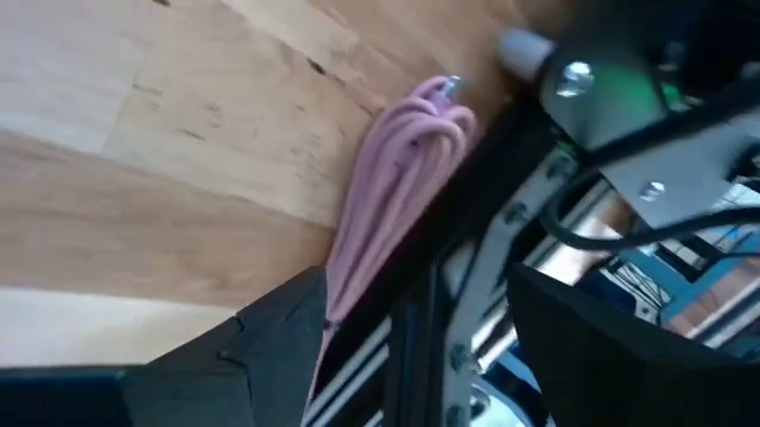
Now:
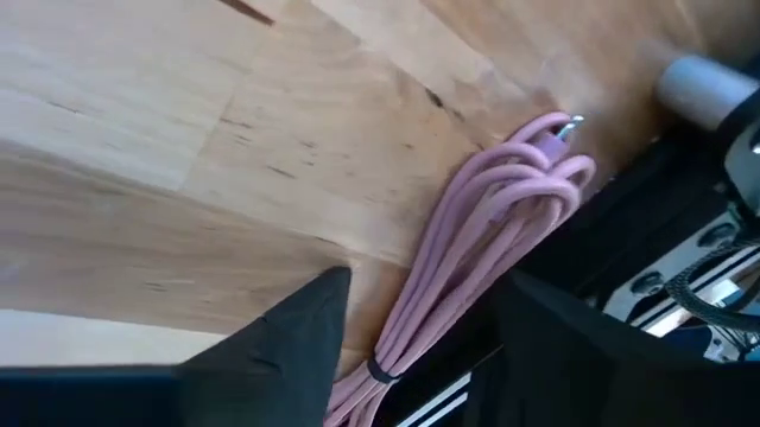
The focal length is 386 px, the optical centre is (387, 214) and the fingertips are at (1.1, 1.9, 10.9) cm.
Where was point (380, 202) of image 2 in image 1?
[286, 161]
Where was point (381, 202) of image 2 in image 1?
[287, 160]
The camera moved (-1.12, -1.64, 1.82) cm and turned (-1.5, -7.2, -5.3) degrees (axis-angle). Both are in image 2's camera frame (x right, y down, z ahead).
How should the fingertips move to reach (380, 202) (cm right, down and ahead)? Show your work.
In image 1: (286, 161)
Lens distortion: small
Without the rotation = (286, 161) rotated by (1.5, 7.2, 5.3) degrees = (342, 145)
Shift in y = 145 - 202 = -57 px
Pixels from centre = 145 - 214 = -69 px
Depth = (focal length * move down - pixels from centre * move ahead) / shift = (386 * (-1.64) - (-69) * 1.82) / (-57) = (-633.04 - (-125.58)) / (-57) = -507.46 / (-57) = 8.9 cm
Right of the camera = (x - centre x) * depth / focal length = (380 - 387) * 8.9 / 386 = -0.2 cm
Down from the camera = (y - centre y) * depth / focal length = (202 - 214) * 8.9 / 386 = -0.3 cm
Offset = (right, down, depth) - fingertips = (-0.2, -0.3, 8.9) - (1.1, 1.9, 10.9) = (-1.3, -2.2, -2.0) cm
Is that point where the fingertips would close? no
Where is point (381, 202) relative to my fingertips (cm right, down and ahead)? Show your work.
In image 1: (287, 160)
Lens distortion: small
Without the rotation = (287, 160) rotated by (1.5, 7.2, 5.3) degrees = (343, 144)
Shift in y = 144 - 202 = -58 px
Pixels from centre = 144 - 214 = -70 px
Depth = (focal length * move down - pixels from centre * move ahead) / shift = (386 * (-1.64) - (-70) * 1.82) / (-58) = (-633.04 - (-127.4)) / (-58) = -505.64 / (-58) = 8.7 cm
Right of the camera = (x - centre x) * depth / focal length = (381 - 387) * 8.7 / 386 = -0.1 cm
Down from the camera = (y - centre y) * depth / focal length = (202 - 214) * 8.7 / 386 = -0.3 cm
Offset = (right, down, depth) - fingertips = (-0.1, -0.3, 8.7) - (1.1, 1.9, 10.9) = (-1.2, -2.2, -2.2) cm
Is that point where the fingertips would close? no
